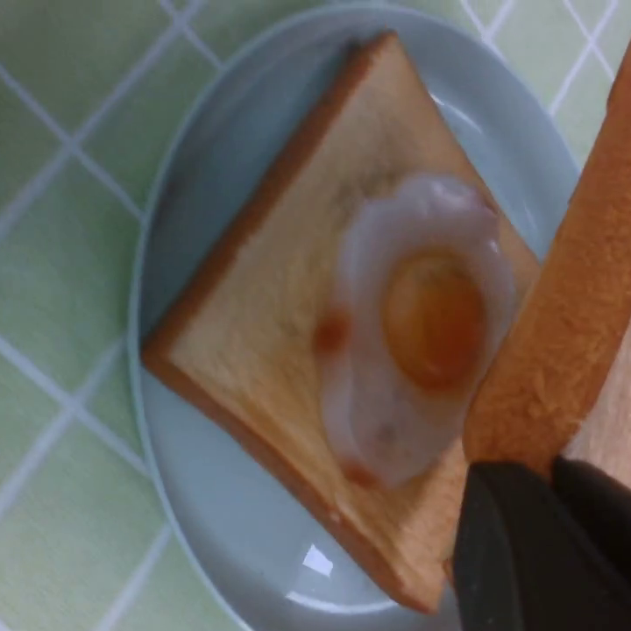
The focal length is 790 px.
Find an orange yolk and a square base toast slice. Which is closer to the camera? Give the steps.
Orange yolk: pixel (427, 325), depth ≈ 21.9 cm
Square base toast slice: pixel (260, 350), depth ≈ 19.0 cm
Depths: 19.0 < 21.9
Answer: square base toast slice
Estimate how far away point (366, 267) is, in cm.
20.8
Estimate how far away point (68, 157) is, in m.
0.191
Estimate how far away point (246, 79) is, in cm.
19.9
